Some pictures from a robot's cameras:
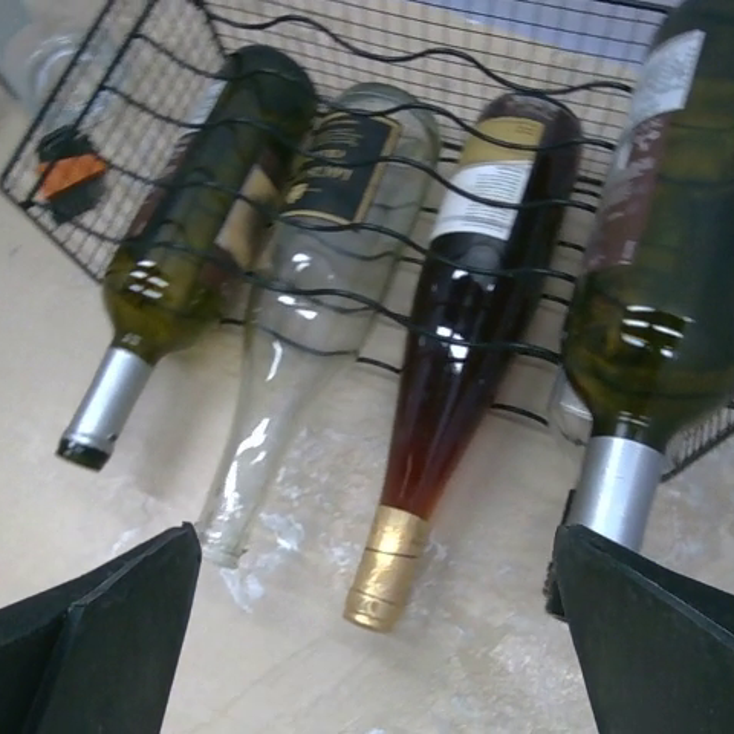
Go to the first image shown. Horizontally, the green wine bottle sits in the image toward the right.
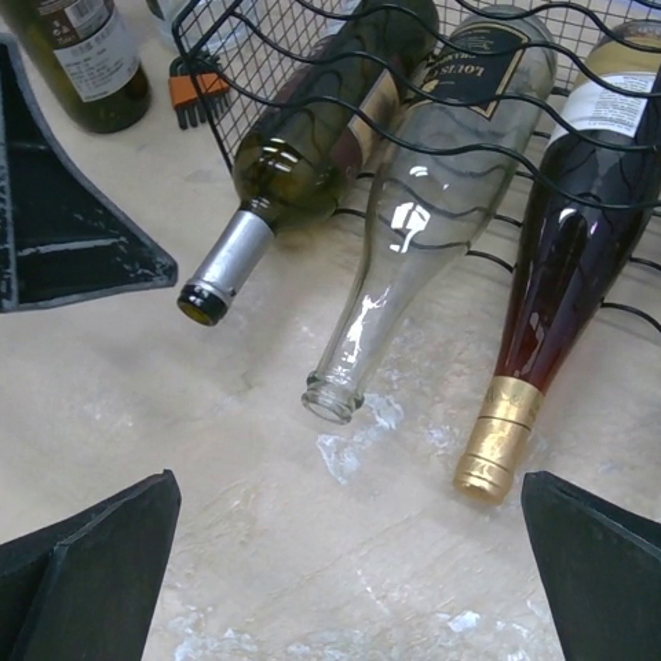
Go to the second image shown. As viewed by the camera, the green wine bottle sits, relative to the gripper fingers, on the left.
